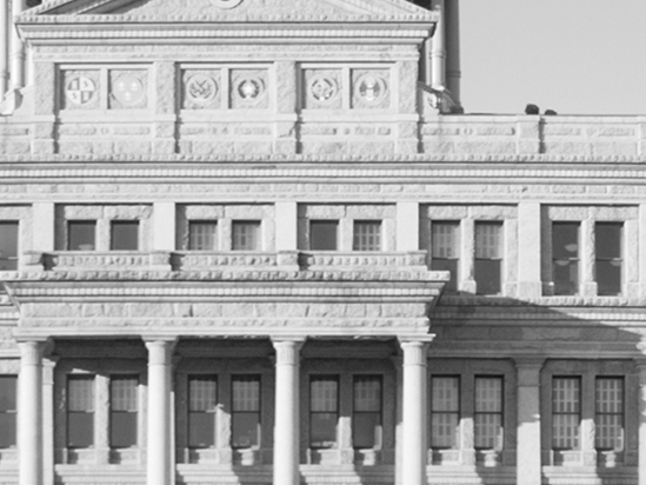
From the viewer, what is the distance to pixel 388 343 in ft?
219

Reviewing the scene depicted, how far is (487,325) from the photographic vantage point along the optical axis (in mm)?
68333

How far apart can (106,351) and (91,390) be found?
1.38 meters

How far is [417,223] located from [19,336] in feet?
38.2

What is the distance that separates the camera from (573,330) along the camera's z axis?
68499 mm

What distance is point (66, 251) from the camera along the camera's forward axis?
218 ft

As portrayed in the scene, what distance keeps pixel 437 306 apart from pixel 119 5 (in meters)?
12.3

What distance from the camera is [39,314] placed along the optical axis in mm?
64682

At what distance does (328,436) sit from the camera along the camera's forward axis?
223ft

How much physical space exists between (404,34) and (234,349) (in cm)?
1006

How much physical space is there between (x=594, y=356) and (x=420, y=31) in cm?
1027

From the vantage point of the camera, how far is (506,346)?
224ft

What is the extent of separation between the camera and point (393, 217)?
68396 mm

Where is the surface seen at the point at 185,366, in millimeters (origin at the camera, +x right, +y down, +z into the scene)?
(-3795, 3424, 67351)

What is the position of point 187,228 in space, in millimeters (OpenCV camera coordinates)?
(-3771, -377, 68087)

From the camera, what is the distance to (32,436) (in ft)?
214

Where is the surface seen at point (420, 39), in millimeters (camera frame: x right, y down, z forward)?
(2736, -5692, 68721)

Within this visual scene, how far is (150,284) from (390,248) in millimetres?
7407
